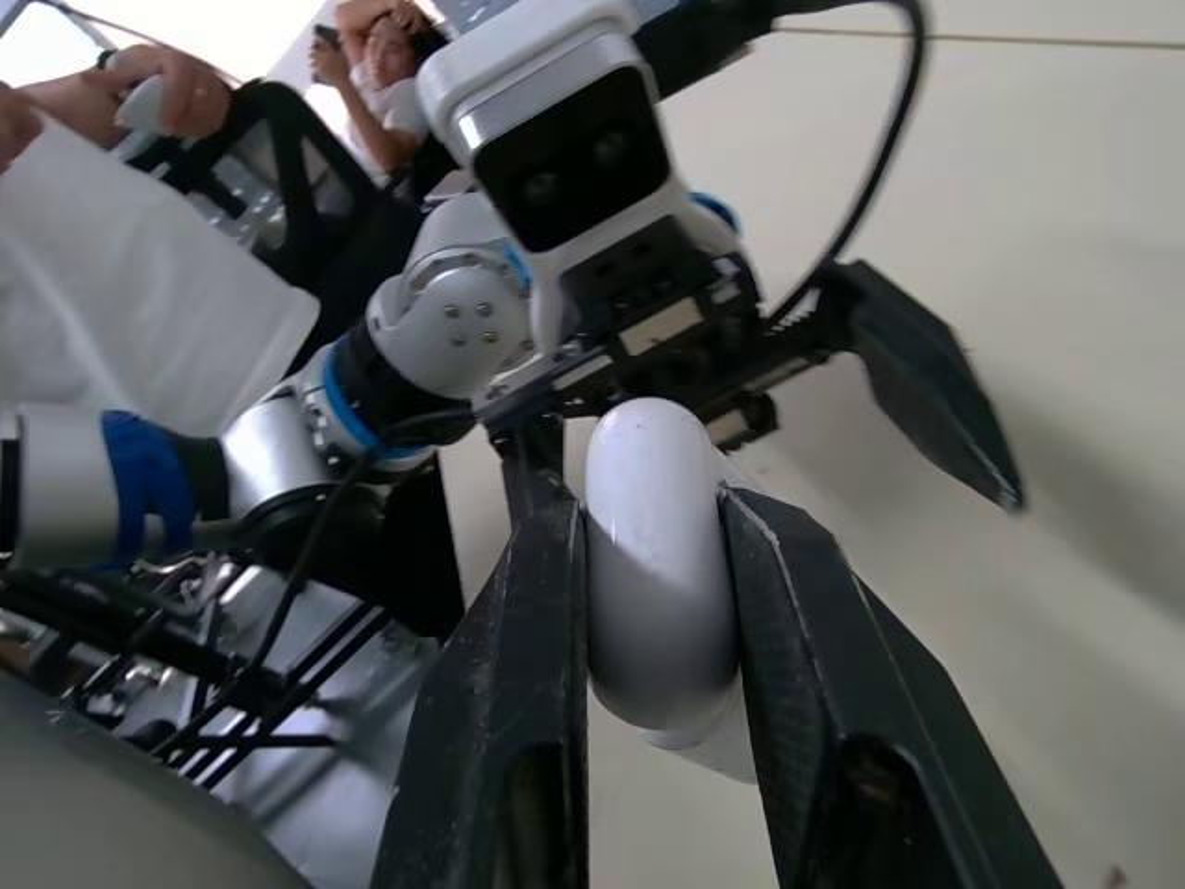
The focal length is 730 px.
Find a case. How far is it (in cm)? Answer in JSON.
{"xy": [650, 556], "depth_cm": 8.3}
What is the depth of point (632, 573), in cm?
8.2
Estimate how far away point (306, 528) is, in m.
0.314
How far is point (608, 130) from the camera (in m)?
0.149
